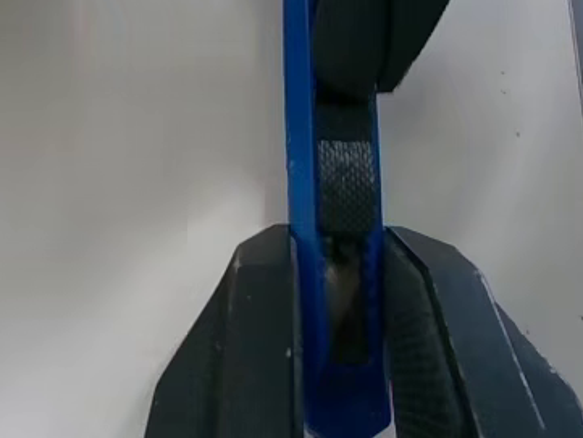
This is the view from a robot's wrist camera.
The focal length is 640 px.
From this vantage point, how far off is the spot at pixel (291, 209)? 9.9cm.
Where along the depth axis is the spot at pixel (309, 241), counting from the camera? 9.4cm.
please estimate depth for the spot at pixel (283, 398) 6.3cm.
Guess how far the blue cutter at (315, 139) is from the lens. 9.7cm.
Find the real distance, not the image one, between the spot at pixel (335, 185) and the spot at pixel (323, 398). 3.1cm.
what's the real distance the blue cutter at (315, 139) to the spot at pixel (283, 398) 4.6cm.
